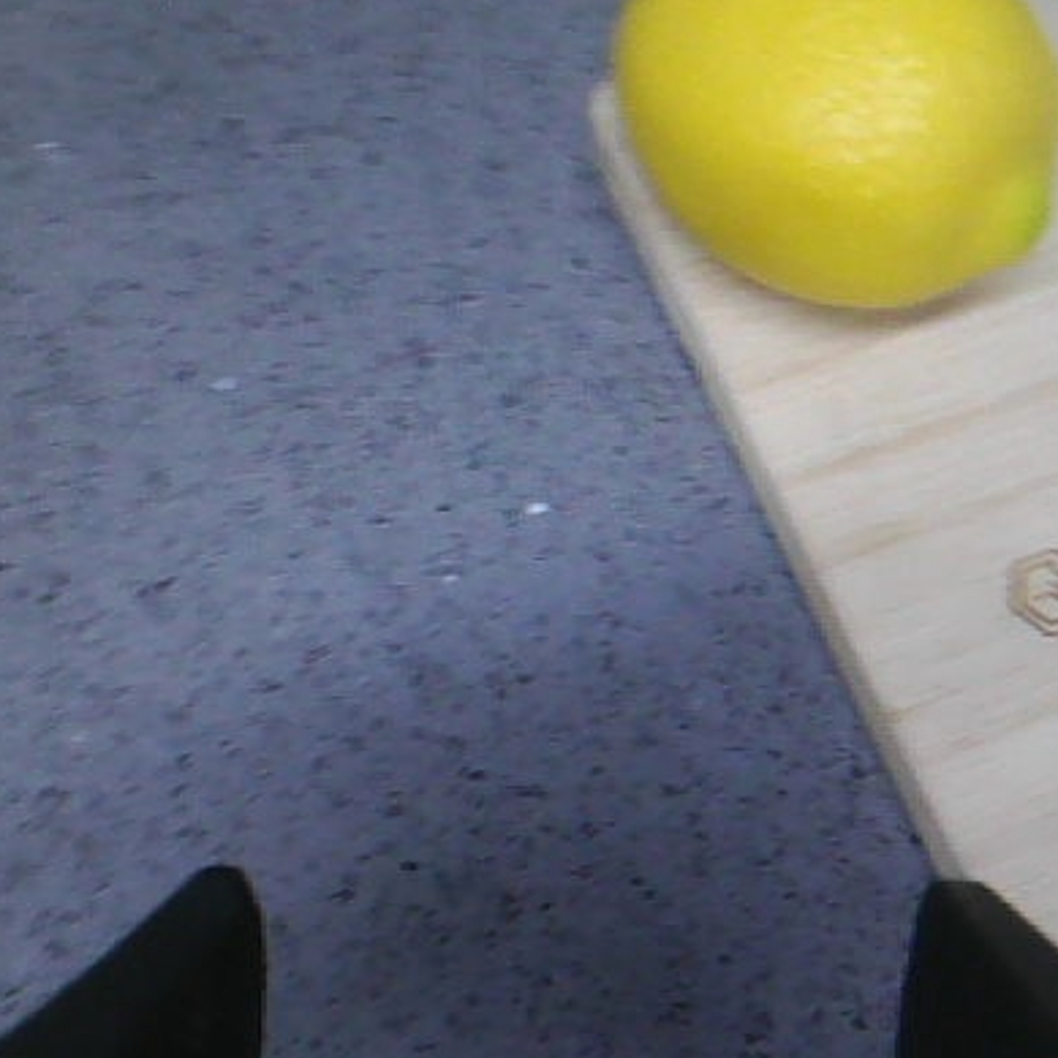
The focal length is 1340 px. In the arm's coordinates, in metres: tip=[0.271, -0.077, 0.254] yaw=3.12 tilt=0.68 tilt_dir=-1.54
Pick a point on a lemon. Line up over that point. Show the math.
Lemon: pixel (849, 140)
Where the gripper would land: (592, 1002)
Offset right in the image ≈ 0.039 m
Offset up in the image ≈ 0.136 m
Image right, in the arm's axes = (cos(yaw), sin(yaw)) = (cos(3.12), sin(3.12)) = (-1.000, 0.022)
Image up, in the arm's axes = (-sin(yaw), cos(yaw)) = (-0.022, -1.000)
Move = offset right × image right + offset up × image up = 0.039 × (-1.000, 0.022) + 0.136 × (-0.022, -1.000) = (-0.042, -0.135) m
New position = tip + move = (0.271, -0.077) + (-0.042, -0.135) = (0.229, -0.212) m
Length of the move = √((-0.042)² + (-0.135)²) = 0.141 m
Already lined up (within 0.02 m)? 0.141 ≥ 0.02, so no
